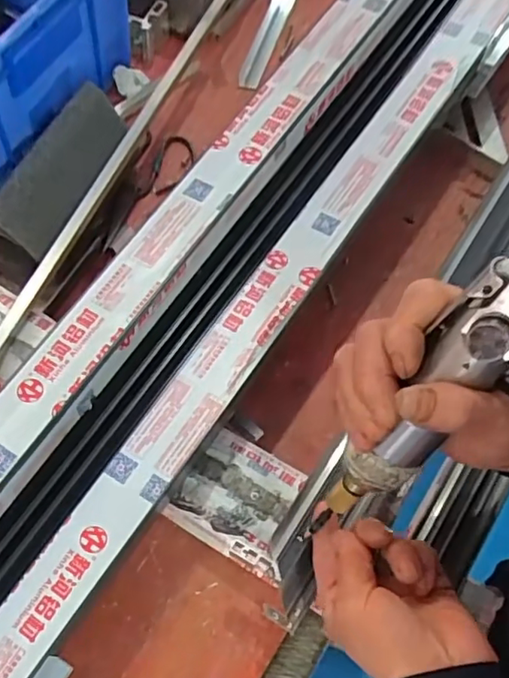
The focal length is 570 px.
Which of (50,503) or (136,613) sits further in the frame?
(136,613)

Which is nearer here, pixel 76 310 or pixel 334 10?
pixel 76 310

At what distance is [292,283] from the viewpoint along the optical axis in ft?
1.65

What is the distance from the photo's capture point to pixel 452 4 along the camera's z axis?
68.4 centimetres

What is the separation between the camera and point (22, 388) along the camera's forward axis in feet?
1.30

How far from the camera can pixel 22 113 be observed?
0.63 m

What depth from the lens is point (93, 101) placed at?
0.63 meters

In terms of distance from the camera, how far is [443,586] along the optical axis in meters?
0.37

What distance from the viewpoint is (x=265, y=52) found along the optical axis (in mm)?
805

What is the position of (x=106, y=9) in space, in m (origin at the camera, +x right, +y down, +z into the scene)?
(-0.168, -0.344, 0.694)

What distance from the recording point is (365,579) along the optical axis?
0.34 metres

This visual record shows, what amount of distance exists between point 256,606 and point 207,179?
362 millimetres

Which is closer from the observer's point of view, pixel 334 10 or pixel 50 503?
pixel 50 503

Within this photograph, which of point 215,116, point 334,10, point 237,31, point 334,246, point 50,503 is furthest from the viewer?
point 237,31

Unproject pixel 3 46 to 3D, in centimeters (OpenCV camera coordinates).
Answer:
(-24.0, -26.5, 57.7)

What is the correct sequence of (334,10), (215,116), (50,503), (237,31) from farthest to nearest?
(237,31) > (215,116) > (334,10) > (50,503)

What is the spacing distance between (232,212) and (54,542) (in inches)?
11.81

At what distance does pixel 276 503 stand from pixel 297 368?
16.7 cm

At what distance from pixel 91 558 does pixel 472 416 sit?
253mm

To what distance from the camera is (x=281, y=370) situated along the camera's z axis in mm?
584

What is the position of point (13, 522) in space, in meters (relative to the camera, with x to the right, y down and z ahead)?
(-0.171, 0.130, 0.371)

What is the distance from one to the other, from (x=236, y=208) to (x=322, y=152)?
10.6cm

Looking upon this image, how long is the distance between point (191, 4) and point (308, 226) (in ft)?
1.39
